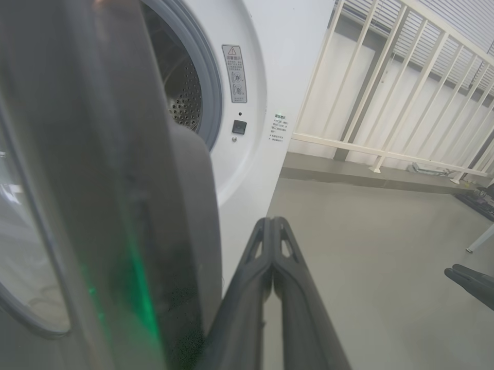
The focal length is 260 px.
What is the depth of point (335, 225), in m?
1.084
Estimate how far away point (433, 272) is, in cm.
98.4
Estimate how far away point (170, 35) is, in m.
0.321
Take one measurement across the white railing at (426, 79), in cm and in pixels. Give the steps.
Physical size ≈ 72.0 cm
Opposite edges: (395, 159), (448, 25)
Apparent size = √((448 - 395)² + (159 - 25)²) = 144 px
